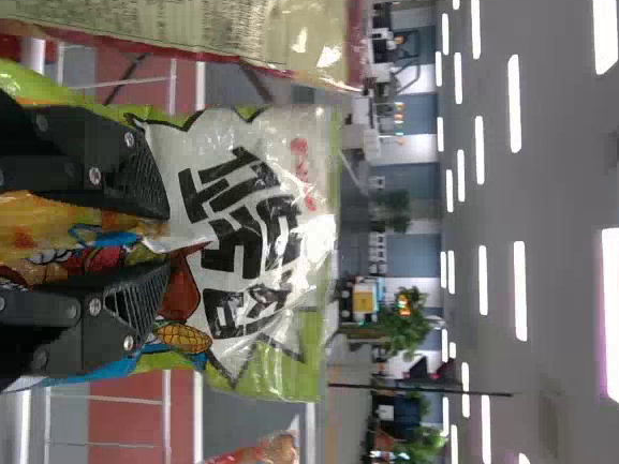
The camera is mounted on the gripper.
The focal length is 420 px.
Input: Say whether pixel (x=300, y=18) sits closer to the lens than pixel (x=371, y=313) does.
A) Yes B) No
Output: A
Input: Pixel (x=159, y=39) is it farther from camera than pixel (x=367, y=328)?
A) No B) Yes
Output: A
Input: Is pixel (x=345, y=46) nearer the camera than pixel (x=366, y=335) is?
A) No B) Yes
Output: B
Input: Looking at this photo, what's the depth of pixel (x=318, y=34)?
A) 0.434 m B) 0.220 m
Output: B
